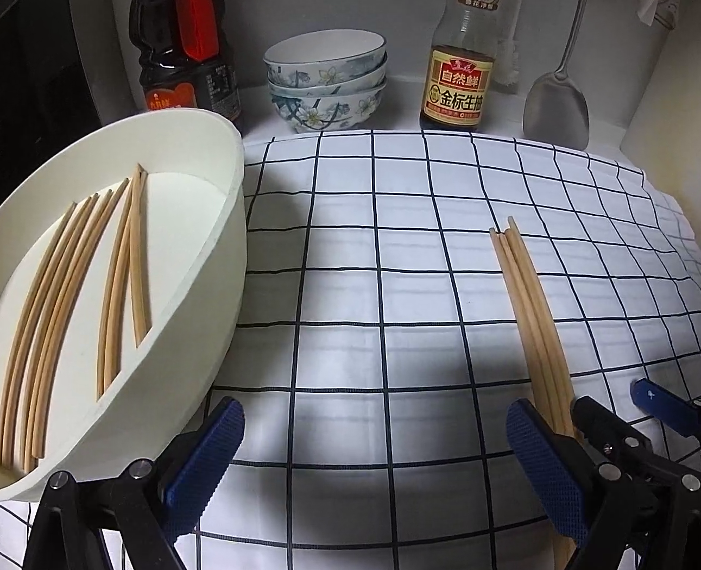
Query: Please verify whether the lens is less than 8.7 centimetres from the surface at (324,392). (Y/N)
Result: N
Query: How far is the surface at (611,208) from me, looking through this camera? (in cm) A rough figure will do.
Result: 26 centimetres
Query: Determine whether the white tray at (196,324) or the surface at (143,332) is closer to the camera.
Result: The white tray at (196,324)
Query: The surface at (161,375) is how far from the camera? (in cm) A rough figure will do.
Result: 10 centimetres
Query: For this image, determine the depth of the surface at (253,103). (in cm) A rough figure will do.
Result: 35 centimetres
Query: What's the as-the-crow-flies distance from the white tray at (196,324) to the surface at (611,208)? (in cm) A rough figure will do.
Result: 37 centimetres
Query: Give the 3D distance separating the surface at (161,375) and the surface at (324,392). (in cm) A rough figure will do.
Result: 9 centimetres
